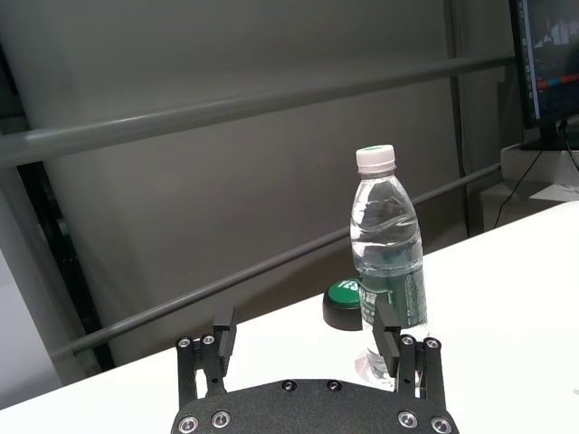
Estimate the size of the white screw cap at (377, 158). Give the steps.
Physical size ≈ 3.2 cm
Opposite edges: (356, 162), (395, 156)
Size in pixels = √((395 - 356)² + (162 - 156)²) = 39 px
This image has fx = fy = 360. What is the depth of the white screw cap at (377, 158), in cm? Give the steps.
Distance from the camera = focal length × physical size / size in pixels = 360 × 3.2 / 39 = 29.5 cm
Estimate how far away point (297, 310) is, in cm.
50.8
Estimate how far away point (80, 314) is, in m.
0.816
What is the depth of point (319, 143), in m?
1.049
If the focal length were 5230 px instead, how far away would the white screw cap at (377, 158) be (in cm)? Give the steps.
Distance from the camera = focal length × physical size / size in pixels = 5230 × 3.2 / 39 = 429.1 cm
